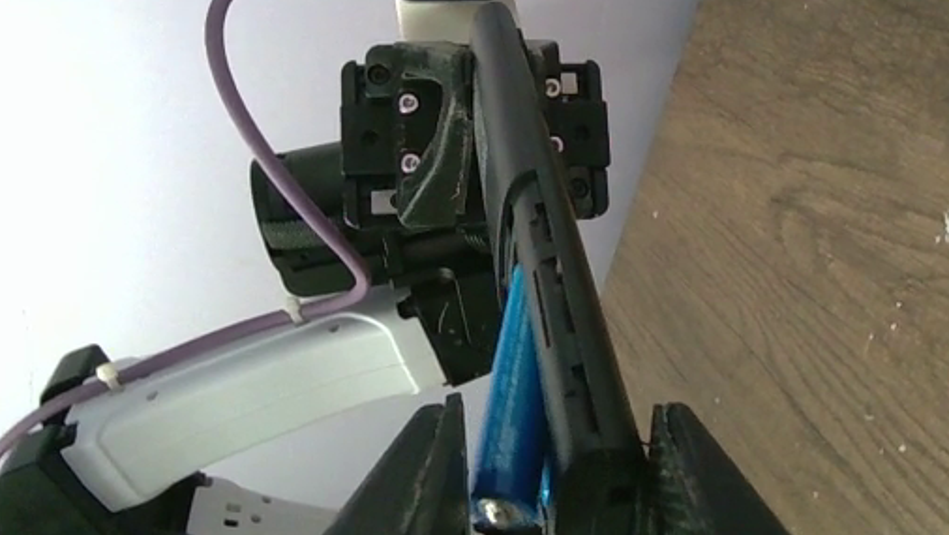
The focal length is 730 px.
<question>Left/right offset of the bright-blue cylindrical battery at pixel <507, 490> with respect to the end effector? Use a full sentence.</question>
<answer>The TCP must translate sideways to align with the bright-blue cylindrical battery at pixel <507, 490>, by 1.0 centimetres to the left.</answer>
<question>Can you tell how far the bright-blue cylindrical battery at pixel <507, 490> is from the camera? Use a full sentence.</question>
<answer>The bright-blue cylindrical battery at pixel <507, 490> lies at roughly 8.6 centimetres from the camera.</answer>
